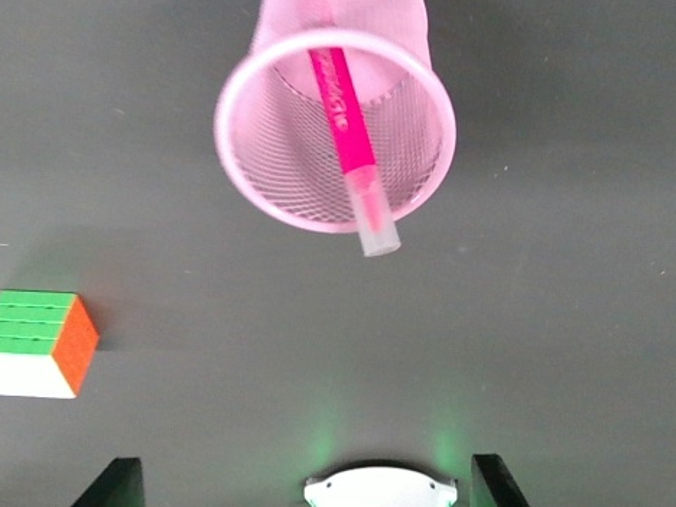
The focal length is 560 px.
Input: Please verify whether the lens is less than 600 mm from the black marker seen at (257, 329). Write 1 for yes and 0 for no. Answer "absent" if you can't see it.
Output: absent
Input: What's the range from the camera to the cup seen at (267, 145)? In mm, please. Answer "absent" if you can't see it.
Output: 259
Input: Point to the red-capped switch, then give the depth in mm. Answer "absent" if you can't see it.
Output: absent
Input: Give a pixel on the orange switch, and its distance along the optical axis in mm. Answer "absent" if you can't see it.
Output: absent
